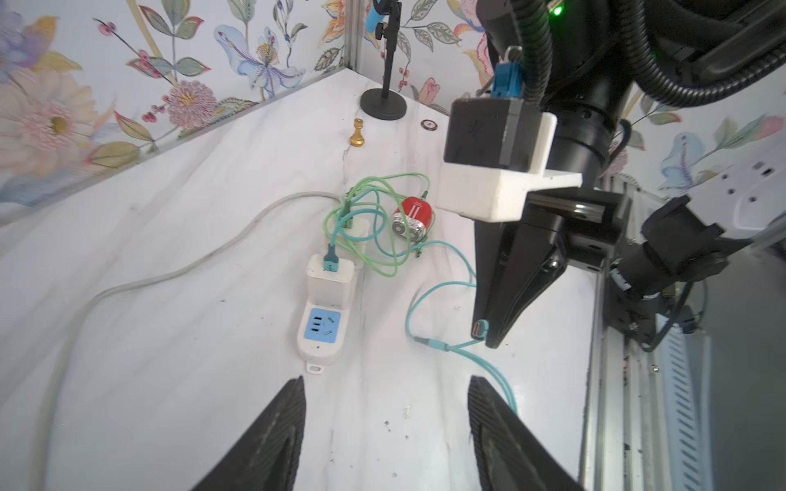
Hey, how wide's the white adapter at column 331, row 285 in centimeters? 5.0
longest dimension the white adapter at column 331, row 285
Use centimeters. 11.4
